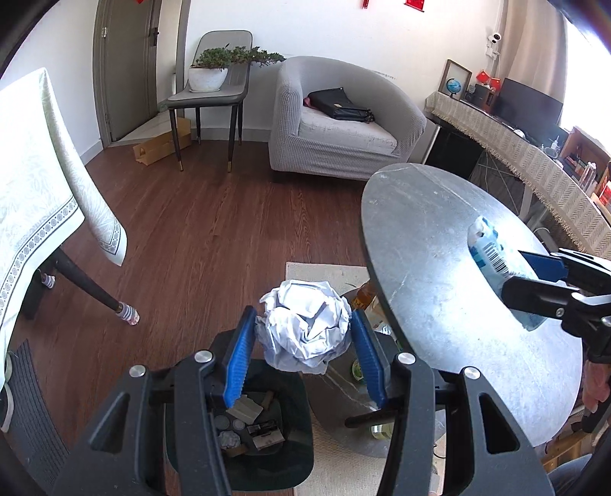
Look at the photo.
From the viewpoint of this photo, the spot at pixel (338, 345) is 10.0cm away.
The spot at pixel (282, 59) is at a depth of 97.3cm.
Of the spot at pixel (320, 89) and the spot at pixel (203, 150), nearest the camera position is the spot at pixel (320, 89).
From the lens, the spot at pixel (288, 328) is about 9.7cm away.
